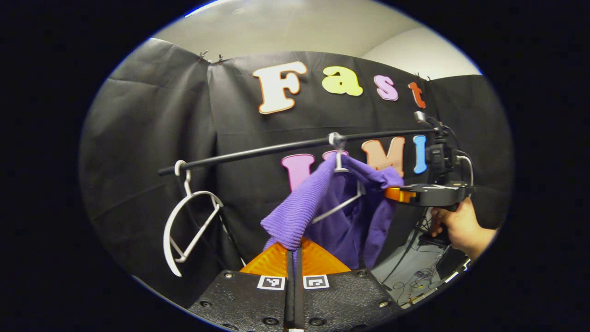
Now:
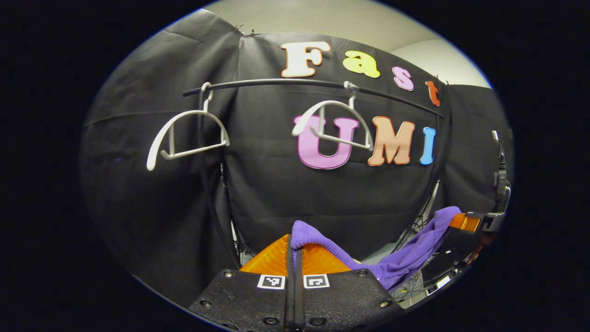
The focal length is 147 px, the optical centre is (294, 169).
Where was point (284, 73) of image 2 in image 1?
[261, 109]
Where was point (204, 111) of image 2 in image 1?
[190, 196]
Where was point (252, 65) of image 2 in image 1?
[226, 103]
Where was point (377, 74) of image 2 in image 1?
[359, 90]
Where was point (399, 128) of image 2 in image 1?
[389, 147]
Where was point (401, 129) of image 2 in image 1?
[391, 147]
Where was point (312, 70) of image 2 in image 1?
[291, 101]
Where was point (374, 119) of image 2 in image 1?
[363, 145]
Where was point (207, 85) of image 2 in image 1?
[181, 163]
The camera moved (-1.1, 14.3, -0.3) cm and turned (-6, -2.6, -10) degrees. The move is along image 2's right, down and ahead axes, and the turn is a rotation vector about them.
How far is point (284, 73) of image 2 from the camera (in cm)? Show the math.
Match in image 1: (261, 109)
Lens distortion: too large to triangulate
Depth by eye ≈ 58.4 cm
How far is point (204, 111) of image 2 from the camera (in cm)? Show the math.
Match in image 1: (190, 196)
Lens distortion: too large to triangulate
Depth by eye ≈ 26.3 cm
